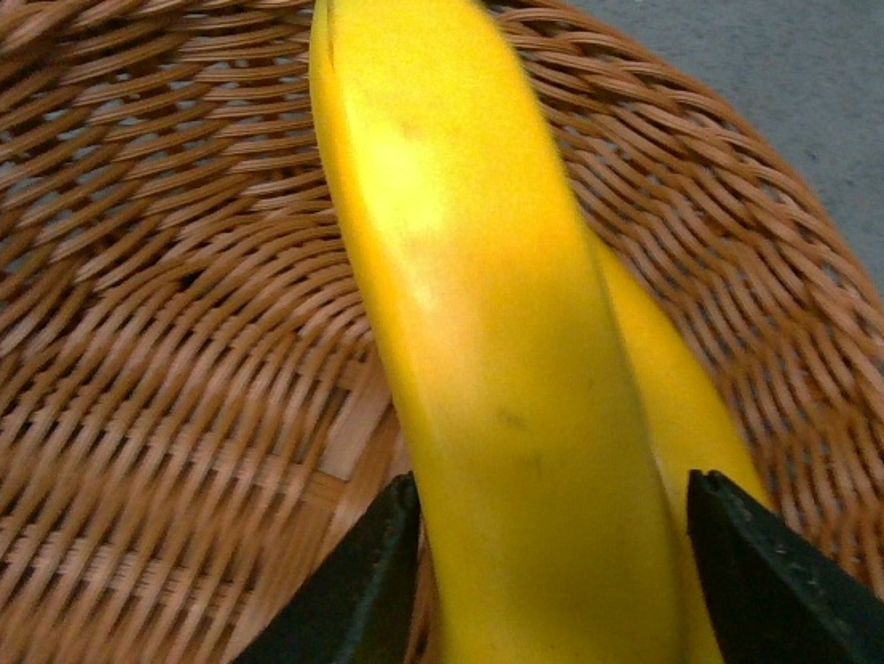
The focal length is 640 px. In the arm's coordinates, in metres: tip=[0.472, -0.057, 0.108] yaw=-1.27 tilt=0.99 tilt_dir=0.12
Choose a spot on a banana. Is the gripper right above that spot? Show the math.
Banana: at (495, 353)
Spot straight below the gripper: (530, 487)
Error right in the picture ≈ -0.013 m
Error up in the picture ≈ 0.012 m
Picture right, in the arm's axes = (cos(yaw), sin(yaw)) = (cos(-1.27), sin(-1.27)) = (0.296, -0.955)
Picture up, in the arm's axes = (-sin(yaw), cos(yaw)) = (0.955, 0.296)
Move = error right · picture right + error up · picture up = -0.013 · (0.296, -0.955) + 0.012 · (0.955, 0.296) = (0.008, 0.016) m
New position = tip + move = (0.472, -0.057) + (0.008, 0.016) = (0.480, -0.041) m
Distance to move = √(0.008² + 0.016²) = 0.018 m
Lined up (within 0.02 m)? 0.018 < 0.02, so yes
